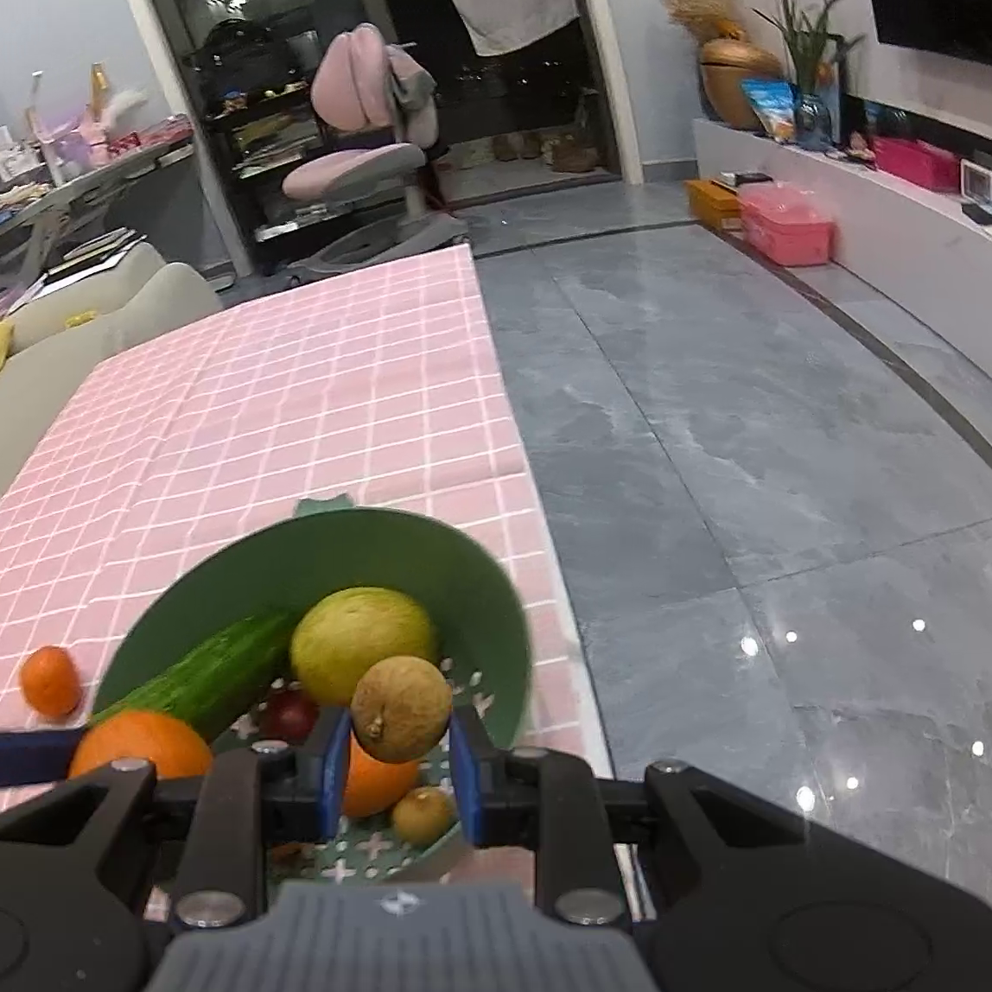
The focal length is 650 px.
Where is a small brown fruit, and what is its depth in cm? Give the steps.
Location: (399, 708)
Edge pixels: (401, 656), (401, 764)
Span in the image = 764 − 656 = 108 px
Real span ≈ 2.5 cm
Distance from the camera = focal length × real span ÷ span in the image = 650 × 2.5 ÷ 108 = 15.0 cm
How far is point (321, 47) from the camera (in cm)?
194.1
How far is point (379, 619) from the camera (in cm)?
28.9
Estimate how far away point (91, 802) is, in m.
0.08
